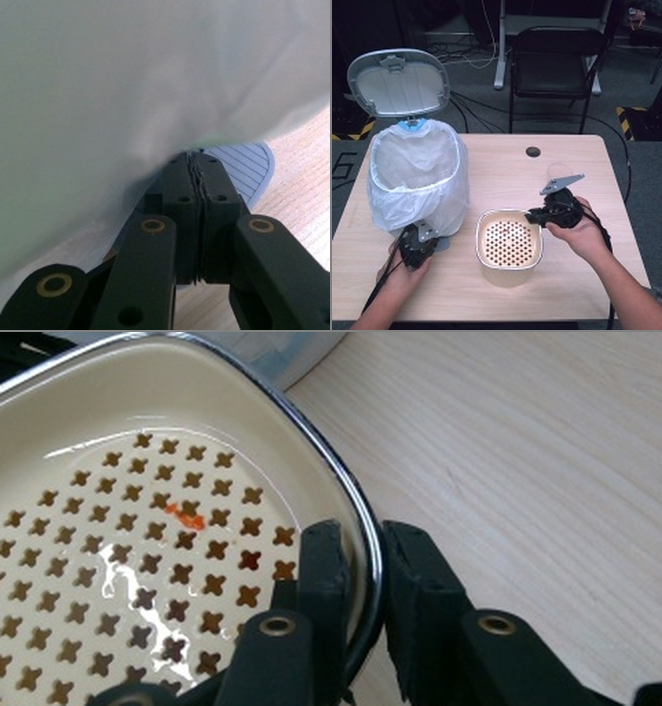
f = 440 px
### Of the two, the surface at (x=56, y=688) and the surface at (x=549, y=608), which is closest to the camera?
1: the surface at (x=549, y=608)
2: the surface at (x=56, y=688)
2

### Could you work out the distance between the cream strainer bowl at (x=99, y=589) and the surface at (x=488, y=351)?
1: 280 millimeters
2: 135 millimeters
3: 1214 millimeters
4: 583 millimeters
1

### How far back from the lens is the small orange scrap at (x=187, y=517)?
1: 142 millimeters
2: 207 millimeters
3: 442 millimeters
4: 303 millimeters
1

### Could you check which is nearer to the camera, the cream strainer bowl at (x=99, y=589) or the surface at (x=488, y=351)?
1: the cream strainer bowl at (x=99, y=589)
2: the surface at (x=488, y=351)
1

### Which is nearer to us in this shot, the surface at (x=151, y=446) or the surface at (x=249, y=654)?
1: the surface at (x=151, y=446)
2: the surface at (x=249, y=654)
2

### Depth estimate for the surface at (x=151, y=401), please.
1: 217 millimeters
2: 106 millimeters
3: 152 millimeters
3

